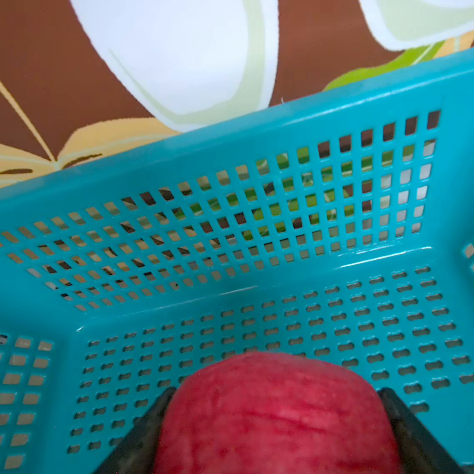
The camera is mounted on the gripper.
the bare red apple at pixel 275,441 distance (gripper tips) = 1.5 inches.
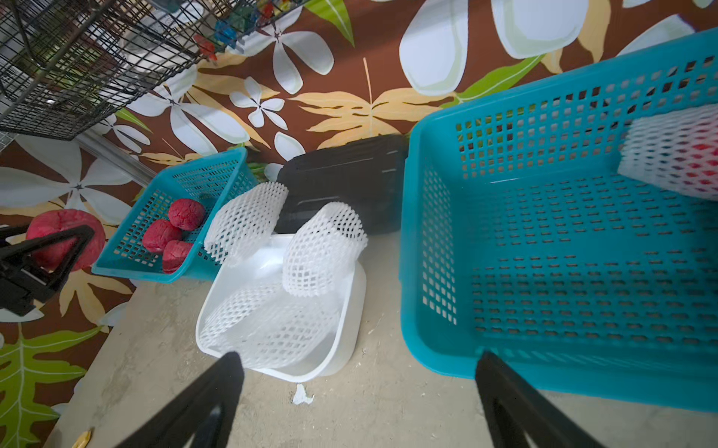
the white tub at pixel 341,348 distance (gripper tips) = 7.6 inches.
